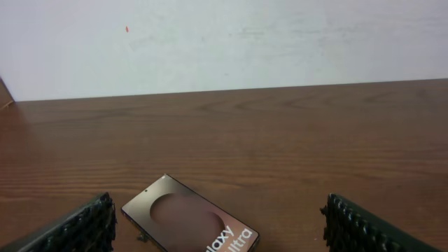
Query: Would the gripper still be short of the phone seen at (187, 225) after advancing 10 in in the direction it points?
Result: No
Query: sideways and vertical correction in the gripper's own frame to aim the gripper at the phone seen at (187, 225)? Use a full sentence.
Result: To center the phone seen at (187, 225) on the tool axis, the gripper moves 4.5 cm left and 15.0 cm down.
